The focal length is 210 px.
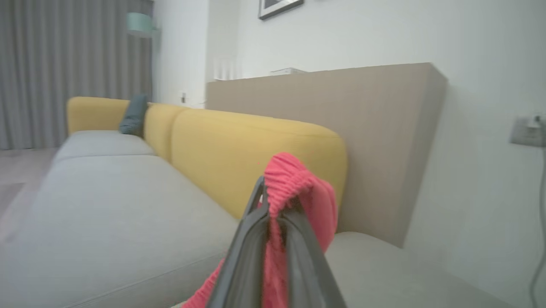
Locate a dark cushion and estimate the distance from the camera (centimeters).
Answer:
(133,113), 197.5 centimeters

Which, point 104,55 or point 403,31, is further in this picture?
point 104,55

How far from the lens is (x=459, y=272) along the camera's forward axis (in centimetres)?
71.9

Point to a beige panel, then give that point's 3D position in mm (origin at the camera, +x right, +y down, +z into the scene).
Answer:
(363, 128), at (317, -123, 738)

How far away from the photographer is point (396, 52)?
2.817 ft

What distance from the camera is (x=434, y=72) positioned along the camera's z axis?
59.9 cm

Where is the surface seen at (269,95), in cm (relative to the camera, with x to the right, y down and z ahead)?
(-2.1, -36.4, 110.9)

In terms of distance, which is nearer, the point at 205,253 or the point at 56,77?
the point at 205,253

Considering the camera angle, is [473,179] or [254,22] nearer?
[473,179]

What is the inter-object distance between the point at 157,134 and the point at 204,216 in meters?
1.219

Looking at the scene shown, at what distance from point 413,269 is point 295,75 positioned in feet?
2.775

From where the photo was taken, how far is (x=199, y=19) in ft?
5.631

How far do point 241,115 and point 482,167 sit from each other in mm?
894

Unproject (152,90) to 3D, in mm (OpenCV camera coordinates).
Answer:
(-1751, -1062, 3004)

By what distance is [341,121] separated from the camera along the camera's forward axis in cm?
79.8

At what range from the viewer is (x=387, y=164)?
2.248 ft

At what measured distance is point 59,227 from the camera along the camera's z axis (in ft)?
1.643

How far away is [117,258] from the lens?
17.29 inches

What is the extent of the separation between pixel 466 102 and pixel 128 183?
4.158ft
